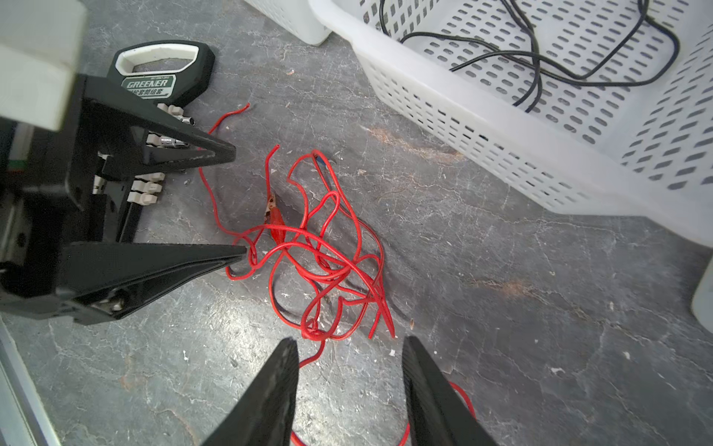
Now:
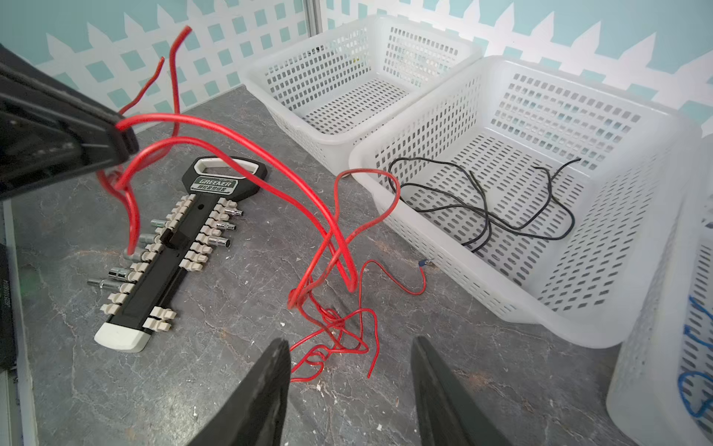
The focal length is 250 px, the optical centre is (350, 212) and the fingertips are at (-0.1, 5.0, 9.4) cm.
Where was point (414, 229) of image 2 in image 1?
[427, 96]
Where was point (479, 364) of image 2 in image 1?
[517, 270]
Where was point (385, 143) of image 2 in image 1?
out of view
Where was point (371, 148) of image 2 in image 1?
out of view
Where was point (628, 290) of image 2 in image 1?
out of view
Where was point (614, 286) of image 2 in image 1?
out of view
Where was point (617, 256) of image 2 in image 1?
out of view
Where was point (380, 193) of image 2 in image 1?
[368, 40]
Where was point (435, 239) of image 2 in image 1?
[464, 103]
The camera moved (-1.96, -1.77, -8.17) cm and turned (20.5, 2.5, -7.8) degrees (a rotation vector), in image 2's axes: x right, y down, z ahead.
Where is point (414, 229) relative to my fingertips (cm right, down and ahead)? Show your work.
Same point in image 1: (427, 96)
Lens distortion: small, but non-square pixels can throw off triangulation
Depth by eye ≈ 22.3 cm
Right of the camera = (x − centre x) × depth ÷ focal length = (414 − 350) × 22.3 ÷ 250 = 5.7 cm
Down from the camera = (y − centre y) × depth ÷ focal length = (229 − 212) × 22.3 ÷ 250 = 1.5 cm
From the fingertips = (right, down, depth) − fingertips = (5.7, 1.5, 22.3) − (-0.1, 5.0, 9.4) = (5.8, -3.5, 12.9) cm
Between the fingers? no
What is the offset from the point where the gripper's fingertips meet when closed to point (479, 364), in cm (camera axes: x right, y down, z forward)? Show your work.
Same point in image 1: (517, 270)
Lens distortion: small, but non-square pixels can throw off triangulation
Depth by eye ≈ 25.0 cm
Right of the camera ≈ 13.0 cm
Down from the camera ≈ 14.2 cm
From the fingertips = (right, down, depth) − fingertips = (13.0, 14.2, 25.0) − (-0.1, 5.0, 9.4) = (13.1, 9.2, 15.6) cm
Between the fingers? no
